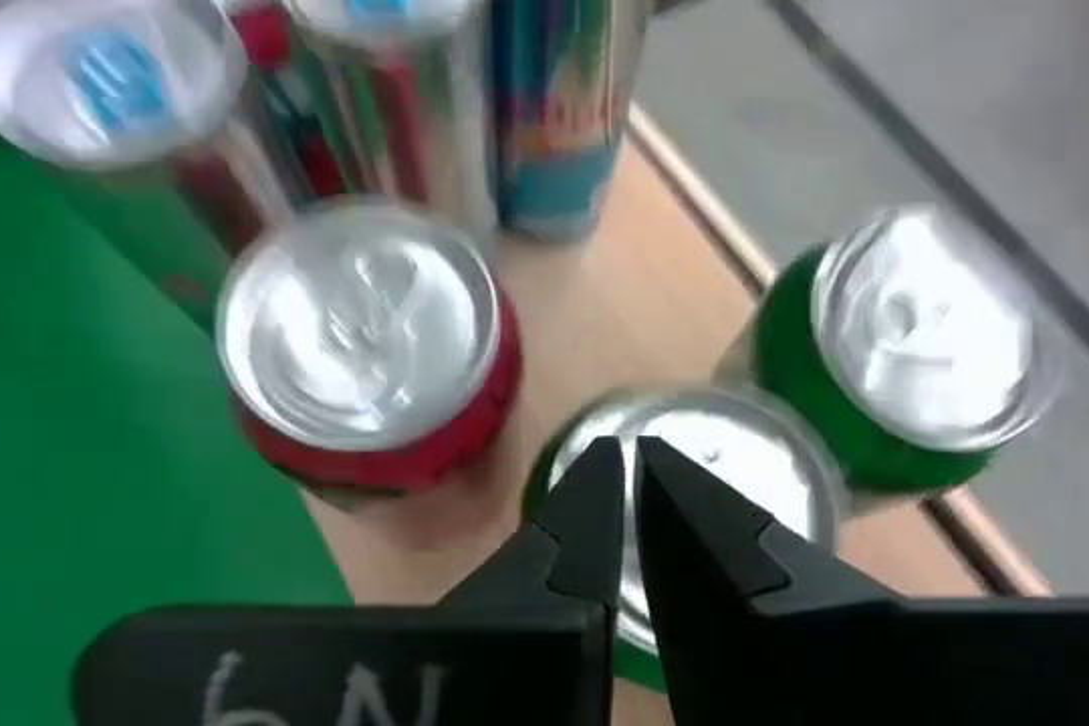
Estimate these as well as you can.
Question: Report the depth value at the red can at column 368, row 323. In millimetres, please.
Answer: 131mm

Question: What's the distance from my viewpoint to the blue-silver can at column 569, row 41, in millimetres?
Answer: 180mm

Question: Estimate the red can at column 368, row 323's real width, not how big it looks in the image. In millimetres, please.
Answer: 58mm

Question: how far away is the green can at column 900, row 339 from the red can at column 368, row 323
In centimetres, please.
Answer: 11.0cm

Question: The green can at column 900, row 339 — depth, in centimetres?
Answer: 13.7cm

